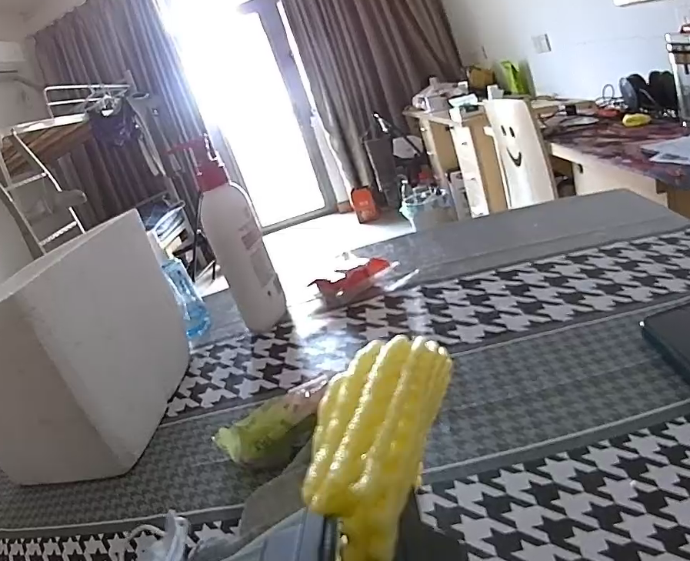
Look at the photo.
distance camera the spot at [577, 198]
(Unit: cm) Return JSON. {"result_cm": 55.5}
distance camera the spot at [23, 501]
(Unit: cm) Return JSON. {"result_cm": 31.7}
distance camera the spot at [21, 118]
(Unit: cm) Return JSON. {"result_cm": 314.7}
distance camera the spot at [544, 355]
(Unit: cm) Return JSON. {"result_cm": 28.9}
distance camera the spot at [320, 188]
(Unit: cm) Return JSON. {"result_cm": 400.5}
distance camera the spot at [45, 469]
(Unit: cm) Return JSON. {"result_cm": 31.5}
